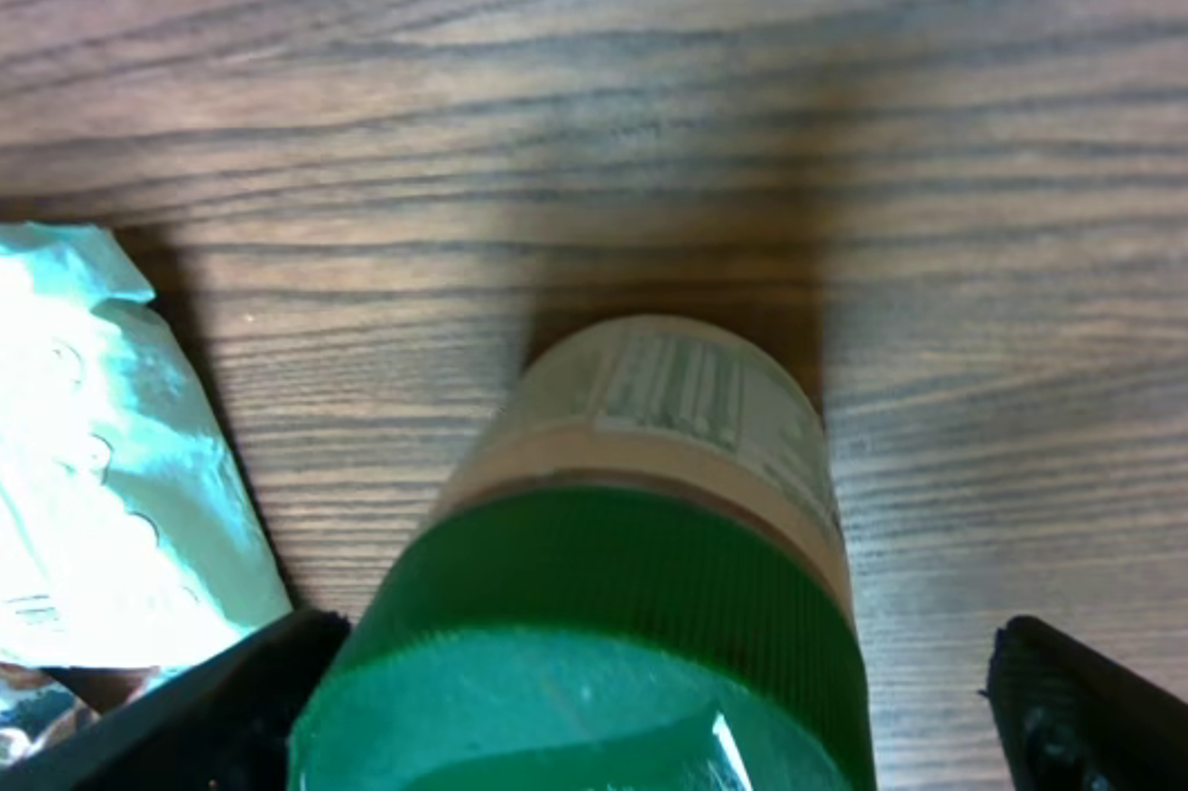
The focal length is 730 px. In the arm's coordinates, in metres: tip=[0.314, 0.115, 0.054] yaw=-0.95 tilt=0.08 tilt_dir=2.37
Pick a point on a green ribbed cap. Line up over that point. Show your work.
Green ribbed cap: at (597, 644)
Spot straight below the gripper: (698, 427)
Error right in the image ≈ -0.005 m
Error up in the image ≈ 0.023 m (measured in the arm's xy plane; from this camera angle, the point appears below the landing spot)
Image right, in the arm's axes = (cos(yaw), sin(yaw)) = (cos(-0.95), sin(-0.95)) = (0.582, -0.813)
Image up, in the arm's axes = (-sin(yaw), cos(yaw)) = (0.813, 0.582)
Move = error right × image right + error up × image up = -0.005 × (0.582, -0.813) + 0.023 × (0.813, 0.582) = (0.016, 0.017) m
Goal = tip + move = (0.314, 0.115) + (0.016, 0.017) = (0.330, 0.132) m
Distance to move = √(0.016² + 0.017²) = 0.023 m
Already lined up (within 0.02 m)? 0.023 ≥ 0.02, so no
